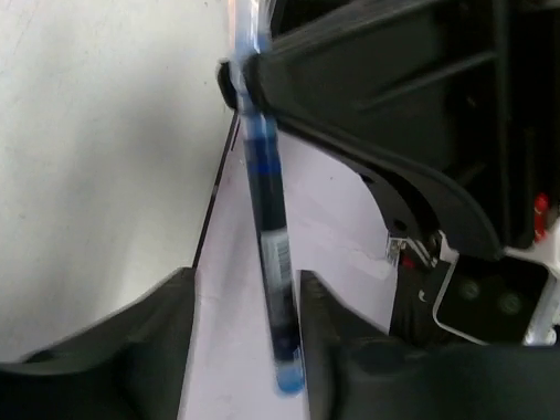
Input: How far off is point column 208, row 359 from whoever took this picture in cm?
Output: 33.8
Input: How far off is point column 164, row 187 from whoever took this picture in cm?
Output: 29.1
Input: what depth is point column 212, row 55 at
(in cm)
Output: 33.0
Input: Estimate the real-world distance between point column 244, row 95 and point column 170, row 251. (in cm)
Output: 20.8
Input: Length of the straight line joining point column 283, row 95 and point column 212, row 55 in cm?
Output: 24.3
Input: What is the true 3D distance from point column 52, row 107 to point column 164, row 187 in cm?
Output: 9.0
